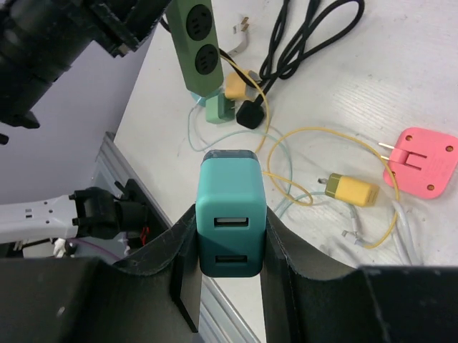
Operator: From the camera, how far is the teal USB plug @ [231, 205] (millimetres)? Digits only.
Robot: 104
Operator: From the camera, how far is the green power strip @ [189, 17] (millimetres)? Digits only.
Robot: 276
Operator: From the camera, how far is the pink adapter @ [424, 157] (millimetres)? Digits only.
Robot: 275
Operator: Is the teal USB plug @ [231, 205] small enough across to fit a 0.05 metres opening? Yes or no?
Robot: Yes.
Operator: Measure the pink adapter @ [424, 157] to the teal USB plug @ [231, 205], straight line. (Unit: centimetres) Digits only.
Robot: 25.6
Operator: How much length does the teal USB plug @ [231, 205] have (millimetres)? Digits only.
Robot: 54
